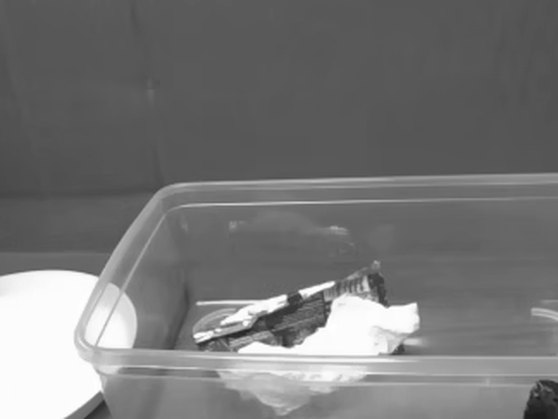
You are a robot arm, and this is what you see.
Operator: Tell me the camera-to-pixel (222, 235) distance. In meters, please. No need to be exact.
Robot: 0.41 meters
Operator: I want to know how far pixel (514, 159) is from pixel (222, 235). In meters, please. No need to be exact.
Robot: 0.37 meters
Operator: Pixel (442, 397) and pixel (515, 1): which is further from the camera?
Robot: Pixel (515, 1)
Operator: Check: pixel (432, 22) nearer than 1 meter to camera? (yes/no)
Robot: Yes
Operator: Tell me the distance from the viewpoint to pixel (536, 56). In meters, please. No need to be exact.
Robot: 0.56 meters
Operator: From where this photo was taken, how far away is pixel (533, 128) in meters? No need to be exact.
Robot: 0.60 meters
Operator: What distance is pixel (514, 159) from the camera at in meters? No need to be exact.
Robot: 0.62 meters
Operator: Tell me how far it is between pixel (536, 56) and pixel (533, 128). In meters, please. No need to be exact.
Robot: 0.08 meters
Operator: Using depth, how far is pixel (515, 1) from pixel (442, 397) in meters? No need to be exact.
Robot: 0.44 meters
